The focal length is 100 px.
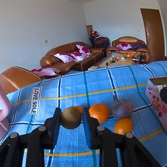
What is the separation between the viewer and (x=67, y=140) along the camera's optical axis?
0.531ft

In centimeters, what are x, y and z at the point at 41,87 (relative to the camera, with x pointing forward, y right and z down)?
(28.0, -13.1, 1.2)

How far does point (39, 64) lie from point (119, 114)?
2424mm

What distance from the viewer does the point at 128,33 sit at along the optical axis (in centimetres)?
322.4

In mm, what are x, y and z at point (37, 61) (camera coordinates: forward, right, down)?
(2162, -1135, -562)

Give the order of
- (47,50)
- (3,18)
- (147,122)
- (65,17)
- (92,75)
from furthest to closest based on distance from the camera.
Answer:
(65,17)
(47,50)
(3,18)
(92,75)
(147,122)

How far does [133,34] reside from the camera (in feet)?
10.307

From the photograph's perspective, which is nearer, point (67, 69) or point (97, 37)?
point (67, 69)

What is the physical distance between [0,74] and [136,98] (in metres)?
1.343

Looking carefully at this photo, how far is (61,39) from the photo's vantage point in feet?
8.991

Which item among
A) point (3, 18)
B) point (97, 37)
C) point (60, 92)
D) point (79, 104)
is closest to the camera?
point (79, 104)

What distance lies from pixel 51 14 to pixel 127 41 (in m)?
2.762

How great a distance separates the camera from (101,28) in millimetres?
3661

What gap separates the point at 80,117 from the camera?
0.104 m

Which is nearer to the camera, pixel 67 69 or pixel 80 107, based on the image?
pixel 80 107

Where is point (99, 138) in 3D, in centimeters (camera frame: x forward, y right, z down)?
(7.0, 1.5, 4.6)

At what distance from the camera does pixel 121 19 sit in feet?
10.049

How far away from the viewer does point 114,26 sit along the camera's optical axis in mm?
3360

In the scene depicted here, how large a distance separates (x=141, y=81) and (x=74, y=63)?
181.2cm

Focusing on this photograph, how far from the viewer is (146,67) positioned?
0.943 feet

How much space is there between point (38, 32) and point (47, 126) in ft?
8.720

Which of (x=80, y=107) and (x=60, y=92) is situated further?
(x=60, y=92)

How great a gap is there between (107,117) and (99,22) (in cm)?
442.5
